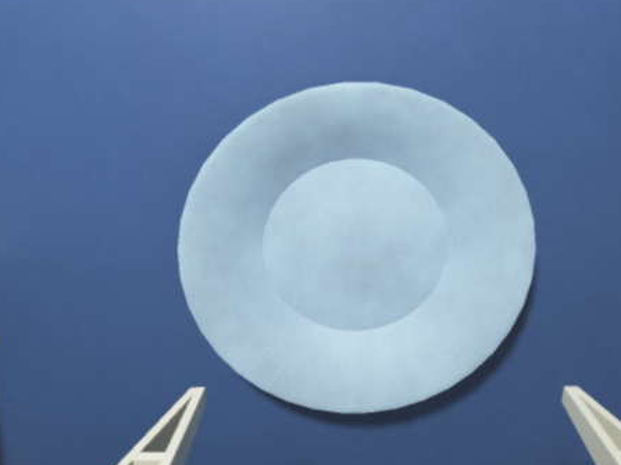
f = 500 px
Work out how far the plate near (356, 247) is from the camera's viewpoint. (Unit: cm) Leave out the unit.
22.0
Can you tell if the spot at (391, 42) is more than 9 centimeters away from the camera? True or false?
true
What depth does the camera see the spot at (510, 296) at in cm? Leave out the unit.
20.9
